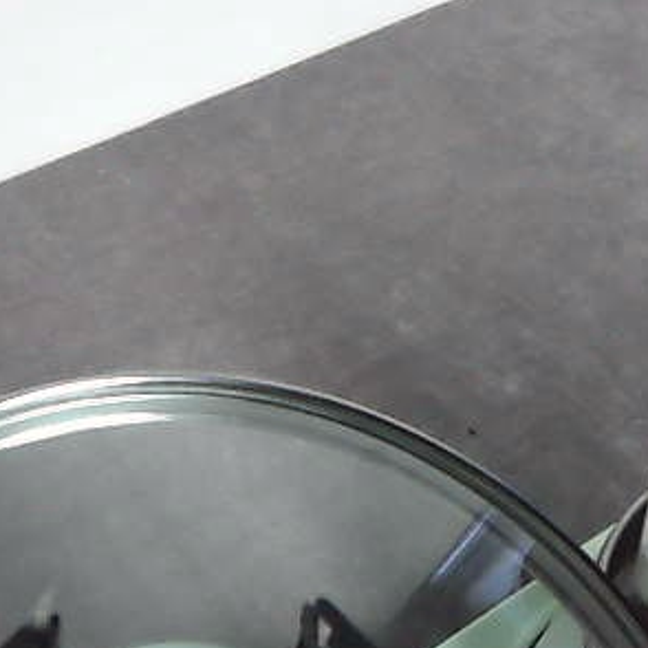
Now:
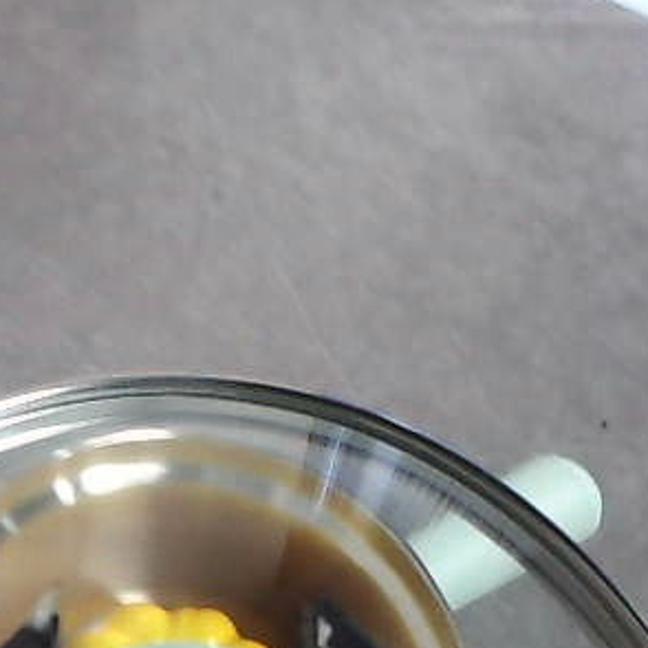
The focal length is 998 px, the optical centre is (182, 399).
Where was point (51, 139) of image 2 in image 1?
[582, 173]
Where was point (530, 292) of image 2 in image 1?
out of view
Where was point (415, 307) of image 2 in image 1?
out of view
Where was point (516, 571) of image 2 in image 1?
moved
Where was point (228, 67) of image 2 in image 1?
out of view
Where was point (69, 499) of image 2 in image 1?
moved
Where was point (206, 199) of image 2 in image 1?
out of view
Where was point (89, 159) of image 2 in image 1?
[619, 197]
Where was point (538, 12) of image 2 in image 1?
out of view
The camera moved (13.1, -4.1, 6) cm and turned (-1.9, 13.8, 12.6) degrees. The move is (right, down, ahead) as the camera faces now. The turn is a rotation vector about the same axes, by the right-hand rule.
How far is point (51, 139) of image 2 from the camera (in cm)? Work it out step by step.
In image 1: (582, 173)
Lens distortion: small
Without the rotation = (582, 173) rotated by (1.9, -13.8, -12.6) degrees = (269, 99)
Shift in x = 269 - 51 = 218 px
Pixels from centre = 269 - 182 = 87 px
Depth = (focal length × move right - pixels from centre × move ahead) / shift = (998 × 13.1 - 87 × 6) / 218 = (13073.8 - 522) / 218 = 12551.8 / 218 = 57.6 cm
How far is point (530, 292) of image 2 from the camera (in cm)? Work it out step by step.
In image 1: out of view, so can't triangulate
Estimated depth ≈ 54.9 cm
